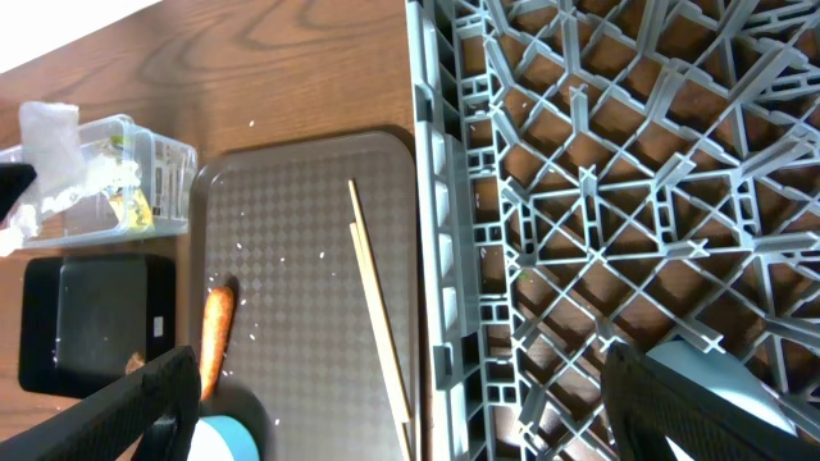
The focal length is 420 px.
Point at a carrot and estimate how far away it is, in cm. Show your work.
Location: (218, 315)
Opposite edges: (206, 399), (221, 287)
Apparent size = sqrt((221 - 206)^2 + (399 - 287)^2) = 113 px
Physical size: about 13.7 cm
Distance from the camera = focal length * physical size / apparent size = 420 * 13.7 / 113 = 50.9 cm
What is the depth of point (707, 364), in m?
0.251
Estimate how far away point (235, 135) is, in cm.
51.2
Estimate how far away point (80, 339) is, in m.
0.600
